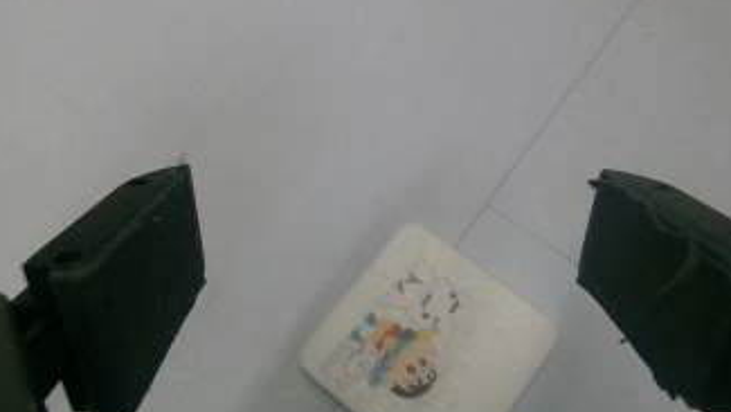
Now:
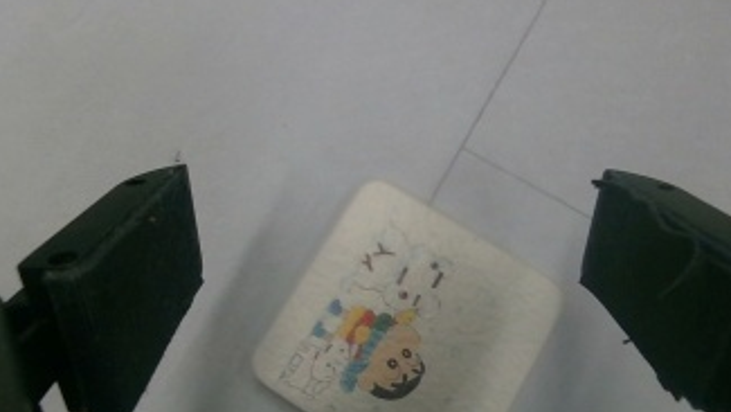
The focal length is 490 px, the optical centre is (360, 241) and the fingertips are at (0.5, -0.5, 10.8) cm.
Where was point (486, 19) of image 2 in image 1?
[516, 105]
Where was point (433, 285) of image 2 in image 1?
[451, 311]
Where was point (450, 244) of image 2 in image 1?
[468, 280]
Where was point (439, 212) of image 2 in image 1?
[462, 254]
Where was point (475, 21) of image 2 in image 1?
[507, 106]
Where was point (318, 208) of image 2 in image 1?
[365, 241]
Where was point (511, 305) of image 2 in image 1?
[514, 334]
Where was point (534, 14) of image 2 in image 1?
[556, 104]
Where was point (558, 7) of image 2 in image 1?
[578, 100]
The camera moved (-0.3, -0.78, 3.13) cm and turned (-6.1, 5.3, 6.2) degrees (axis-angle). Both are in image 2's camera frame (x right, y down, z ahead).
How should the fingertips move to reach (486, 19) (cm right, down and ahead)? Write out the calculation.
In image 1: (516, 105)
Lens distortion: small
Corrected for the turn = (516, 105) rotated by (6.1, -5.3, -6.2) degrees = (454, 37)
Shift in x = 454 − 486 = -32 px
Pixels from centre = 454 − 360 = 94 px
Depth = (focal length × move right − pixels from centre × move ahead) ÷ shift = (490 × (-0.3) − 94 × 3.13) ÷ (-32) = (-147 − 294.22) ÷ (-32) = -441.22 ÷ (-32) = 13.8 cm
Right of the camera = (x − centre x) × depth ÷ focal length = (486 − 360) × 13.8 ÷ 490 = 3.5 cm
Down from the camera = (y − centre y) × depth ÷ focal length = (19 − 241) × 13.8 ÷ 490 = -6.3 cm
From the fingertips = (right, down, depth) − fingertips = (3.5, -6.3, 13.8) − (0.5, -0.5, 10.8) = (3.0, -5.8, 3.0) cm
Between the fingers? no
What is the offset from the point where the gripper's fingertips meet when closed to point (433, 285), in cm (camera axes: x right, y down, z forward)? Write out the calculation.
In image 1: (451, 311)
Lens distortion: small
Corrected for the turn = (451, 311) rotated by (6.1, -5.3, -6.2) degrees = (408, 250)
Shift in y = 250 − 285 = -35 px
Pixels from centre = 250 − 241 = 9 px
Depth = (focal length × move down − pixels from centre × move ahead) ÷ shift = (490 × (-0.78) − 9 × 3.13) ÷ (-35) = (-382.2 − 28.17) ÷ (-35) = -410.37 ÷ (-35) = 11.7 cm
Right of the camera = (x − centre x) × depth ÷ focal length = (433 − 360) × 11.7 ÷ 490 = 1.7 cm
Down from the camera = (y − centre y) × depth ÷ focal length = (285 − 241) × 11.7 ÷ 490 = 1.1 cm
From the fingertips = (right, down, depth) − fingertips = (1.7, 1.1, 11.7) − (0.5, -0.5, 10.8) = (1.2, 1.6, 0.9) cm
Between the fingers? maybe
